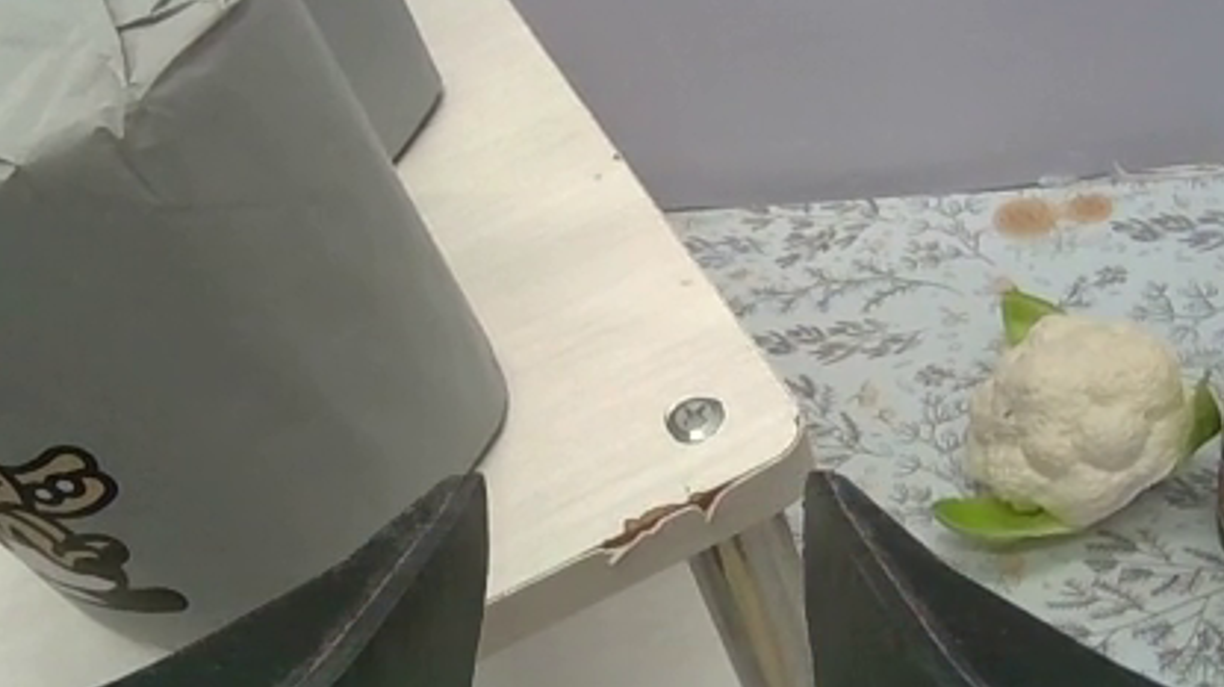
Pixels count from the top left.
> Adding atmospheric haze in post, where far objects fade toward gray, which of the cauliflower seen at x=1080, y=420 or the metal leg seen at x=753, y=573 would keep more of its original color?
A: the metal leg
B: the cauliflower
A
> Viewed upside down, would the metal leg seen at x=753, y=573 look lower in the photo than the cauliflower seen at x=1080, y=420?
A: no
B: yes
A
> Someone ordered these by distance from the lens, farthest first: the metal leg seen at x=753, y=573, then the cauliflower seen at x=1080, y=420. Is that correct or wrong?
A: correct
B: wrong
B
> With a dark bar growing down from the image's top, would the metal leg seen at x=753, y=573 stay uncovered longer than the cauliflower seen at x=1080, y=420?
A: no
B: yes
B
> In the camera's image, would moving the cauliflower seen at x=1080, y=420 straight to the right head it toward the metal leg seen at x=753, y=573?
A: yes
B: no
B
